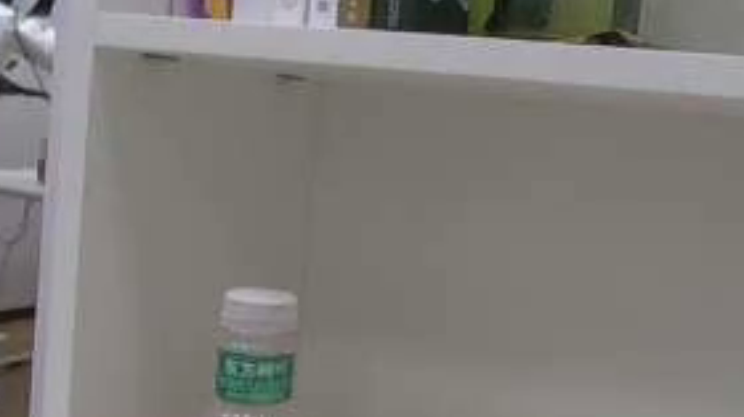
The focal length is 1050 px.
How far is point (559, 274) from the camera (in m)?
0.708
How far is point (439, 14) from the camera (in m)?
0.563
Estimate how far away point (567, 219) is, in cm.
70.3
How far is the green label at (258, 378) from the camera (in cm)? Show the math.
True span ≈ 3.8 cm
Edge pixels: (216, 375), (290, 381)
Span in the image = √((290 − 216)² + (381 − 375)²) = 74 px
Depth = focal length × true span ÷ span in the image = 1050 × 3.8 ÷ 74 = 53.9 cm
